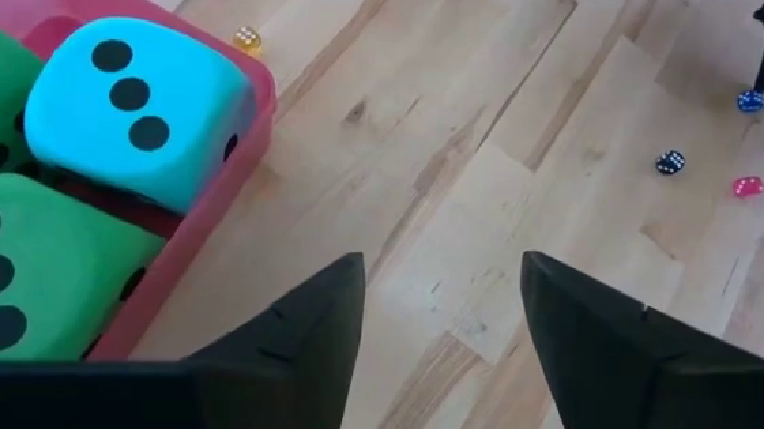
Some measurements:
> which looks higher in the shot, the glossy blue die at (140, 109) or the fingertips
In the shot, the glossy blue die at (140, 109) appears higher than the fingertips.
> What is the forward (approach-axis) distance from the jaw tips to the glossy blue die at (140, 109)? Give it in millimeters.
It's 103 millimeters.
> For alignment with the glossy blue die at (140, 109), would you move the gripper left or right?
That's left.
